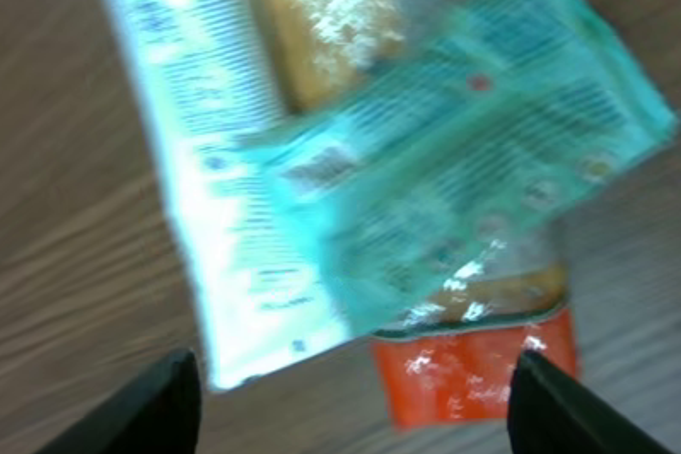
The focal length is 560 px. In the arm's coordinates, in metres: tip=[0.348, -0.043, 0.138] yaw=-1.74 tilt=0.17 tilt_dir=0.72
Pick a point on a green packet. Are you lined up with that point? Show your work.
Green packet: at (419, 173)
Spot straight below the gripper: (388, 197)
Error right in the picture ≈ 0.010 m
Error up in the picture ≈ 0.009 m
Picture right, in the arm's axes = (cos(yaw), sin(yaw)) = (cos(-1.74), sin(-1.74)) = (-0.168, -0.986)
Picture up, in the arm's axes = (-sin(yaw), cos(yaw)) = (0.986, -0.168)
Move = error right × picture right + error up × picture up = 0.010 × (-0.168, -0.986) + 0.009 × (0.986, -0.168) = (0.007, -0.011) m
New position = tip + move = (0.348, -0.043) + (0.007, -0.011) = (0.355, -0.054) m
Distance to move = √(0.007² + (-0.011)²) = 0.013 m
Lined up (within 0.02 m)? 0.013 < 0.02, so yes
